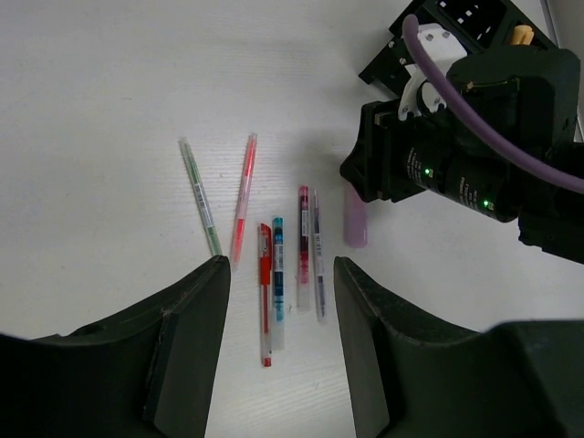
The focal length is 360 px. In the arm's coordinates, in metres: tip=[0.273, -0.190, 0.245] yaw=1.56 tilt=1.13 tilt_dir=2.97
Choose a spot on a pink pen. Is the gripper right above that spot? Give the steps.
Pink pen: at (252, 143)
Spot straight below the gripper: (212, 286)
Gap right in the picture ≈ 0.035 m
Gap up in the picture ≈ 0.157 m
Picture right, in the arm's axes = (cos(yaw), sin(yaw)) = (cos(1.56), sin(1.56)) = (0.011, 1.000)
Picture up, in the arm's axes = (-sin(yaw), cos(yaw)) = (-1.000, 0.011)
Move = gap right × picture right + gap up × picture up = 0.035 × (0.011, 1.000) + 0.157 × (-1.000, 0.011) = (-0.157, 0.037) m
Target = tip + move = (0.273, -0.190) + (-0.157, 0.037) = (0.116, -0.153) m
Distance to move = √((-0.157)² + 0.037²) = 0.161 m
Lined up (within 0.02 m)? 0.161 ≥ 0.02, so no
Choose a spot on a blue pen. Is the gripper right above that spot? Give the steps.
Blue pen: at (278, 223)
Spot straight below the gripper: (212, 286)
Gap right in the picture ≈ 0.067 m
Gap up in the picture ≈ 0.069 m
Picture right, in the arm's axes = (cos(yaw), sin(yaw)) = (cos(1.56), sin(1.56)) = (0.011, 1.000)
Picture up, in the arm's axes = (-sin(yaw), cos(yaw)) = (-1.000, 0.011)
Move = gap right × picture right + gap up × picture up = 0.067 × (0.011, 1.000) + 0.069 × (-1.000, 0.011) = (-0.068, 0.068) m
Target = tip + move = (0.273, -0.190) + (-0.068, 0.068) = (0.205, -0.122) m
Distance to move = √((-0.068)² + 0.068²) = 0.096 m
Lined up (within 0.02 m)? 0.096 ≥ 0.02, so no
